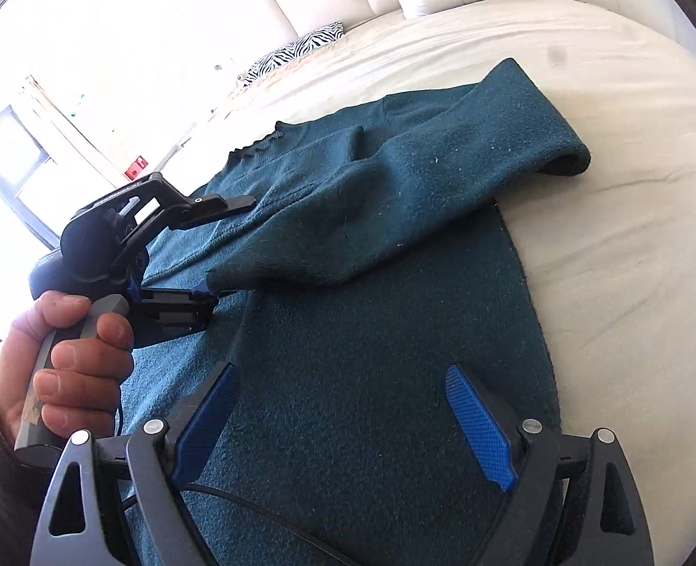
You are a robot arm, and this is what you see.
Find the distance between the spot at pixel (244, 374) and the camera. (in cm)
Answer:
About 17.8 centimeters.
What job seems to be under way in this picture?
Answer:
Someone is folding a garment on a bed using hand-held grippers.
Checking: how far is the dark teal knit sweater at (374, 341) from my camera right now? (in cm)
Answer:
I'd estimate 15.4 centimeters.
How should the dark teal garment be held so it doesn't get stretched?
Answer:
Grip it lightly, without tugging
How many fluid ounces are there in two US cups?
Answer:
Two US cups hold 16 US fluid ounces.
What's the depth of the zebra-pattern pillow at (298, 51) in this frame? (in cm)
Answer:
Somewhere near 118.1 centimeters.
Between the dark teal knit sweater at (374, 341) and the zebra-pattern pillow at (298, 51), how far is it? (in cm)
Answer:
They're about 163.7 centimeters apart.
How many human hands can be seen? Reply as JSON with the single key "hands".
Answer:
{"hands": 1}
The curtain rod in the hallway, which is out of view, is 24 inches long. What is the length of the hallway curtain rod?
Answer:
The hallway curtain rod is 24 inches long.
